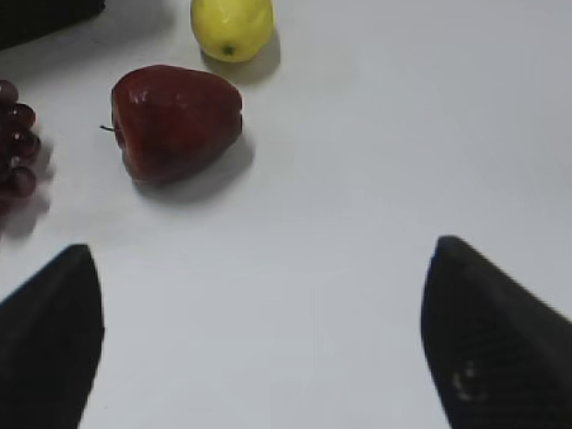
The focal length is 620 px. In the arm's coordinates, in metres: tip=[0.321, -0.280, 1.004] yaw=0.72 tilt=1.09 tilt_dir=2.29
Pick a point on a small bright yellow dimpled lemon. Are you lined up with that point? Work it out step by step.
Small bright yellow dimpled lemon: pixel (234, 12)
Going straight down, the gripper lands: below the picture
Error right in the picture: about -0.015 m
Error up in the picture: about 0.290 m
Picture right, in the arm's axes = (cos(yaw), sin(yaw)) = (cos(0.72), sin(0.72)) = (0.752, 0.659)
Picture up, in the arm's axes = (-sin(yaw), cos(yaw)) = (-0.659, 0.752)
Move = error right * picture right + error up * picture up = -0.015 * (0.752, 0.659) + 0.290 * (-0.659, 0.752) = (-0.202, 0.208) m
New position = tip + move = (0.321, -0.280) + (-0.202, 0.208) = (0.119, -0.072) m
Distance to move = sqrt((-0.202)^2 + 0.208^2) = 0.290 m
Lined up (within 0.02 m)? 0.290 >= 0.02, so no
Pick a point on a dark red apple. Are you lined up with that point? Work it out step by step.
Dark red apple: pixel (175, 123)
Going straight down, the gripper lands: below the picture
Error right in the picture: about -0.048 m
Error up in the picture: about 0.187 m
Picture right, in the arm's axes = (cos(yaw), sin(yaw)) = (cos(0.72), sin(0.72)) = (0.752, 0.659)
Picture up, in the arm's axes = (-sin(yaw), cos(yaw)) = (-0.659, 0.752)
Move = error right * picture right + error up * picture up = -0.048 * (0.752, 0.659) + 0.187 * (-0.659, 0.752) = (-0.159, 0.109) m
New position = tip + move = (0.321, -0.280) + (-0.159, 0.109) = (0.162, -0.171) m
Distance to move = sqrt((-0.159)^2 + 0.109^2) = 0.193 m
Lined up (within 0.02 m)? 0.193 >= 0.02, so no
